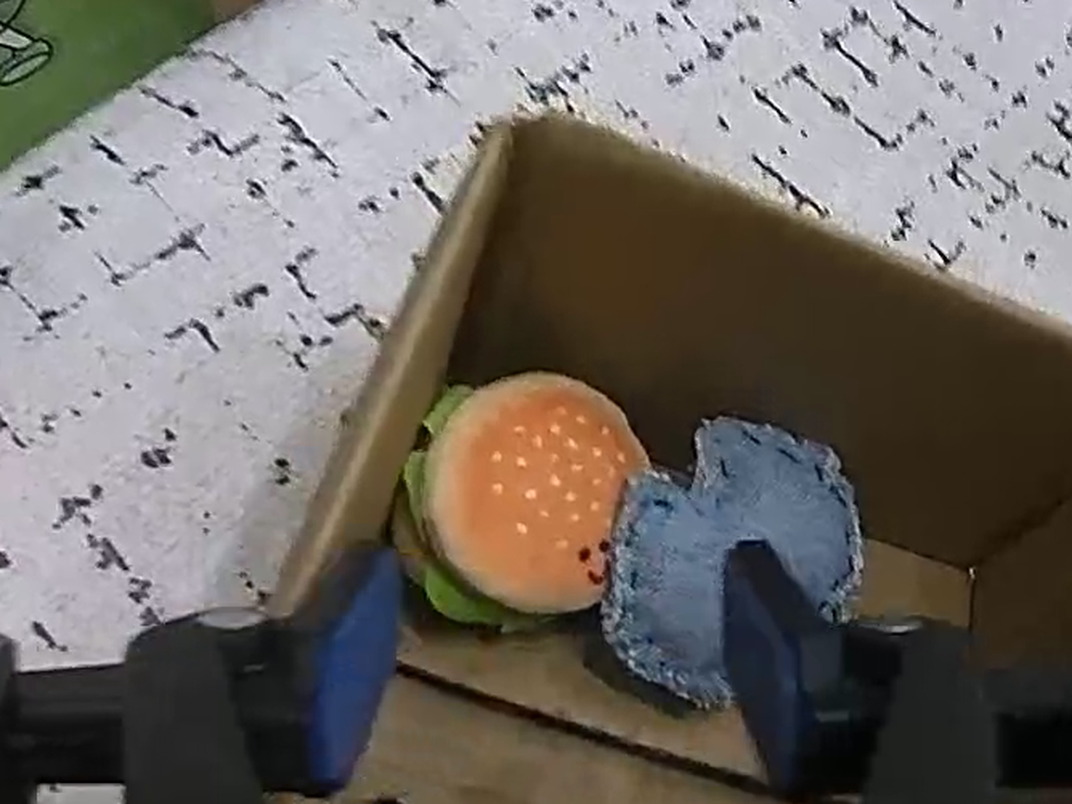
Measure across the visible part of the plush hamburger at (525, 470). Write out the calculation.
Physical span ≈ 5.1 cm
Endpoints: (471, 621), (559, 376)
Span in pixels = sqrt((559 - 471)^2 + (621 - 376)^2) = 260 px
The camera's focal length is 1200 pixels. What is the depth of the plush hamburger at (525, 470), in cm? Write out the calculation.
Distance = focal length * physical span / span in pixels = 1200 * 5.1 / 260 = 23.5 cm
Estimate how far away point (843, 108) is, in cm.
36.6
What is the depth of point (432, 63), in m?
0.33
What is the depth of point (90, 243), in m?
0.27
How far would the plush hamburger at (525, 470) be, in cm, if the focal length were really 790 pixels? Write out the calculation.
Distance = focal length * physical span / span in pixels = 790 * 5.1 / 260 = 15.5 cm
